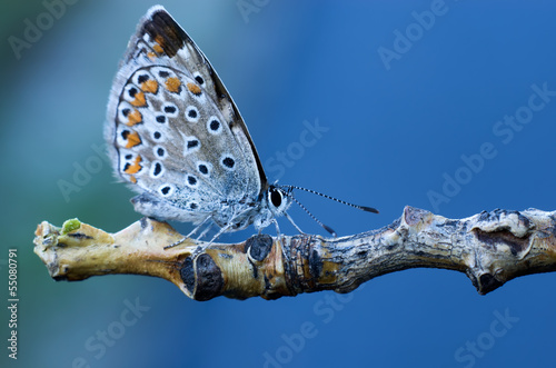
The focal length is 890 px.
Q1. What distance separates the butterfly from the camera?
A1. 5.6 centimeters

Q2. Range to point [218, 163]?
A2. 5.6 centimeters

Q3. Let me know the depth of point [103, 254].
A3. 4.7 centimeters

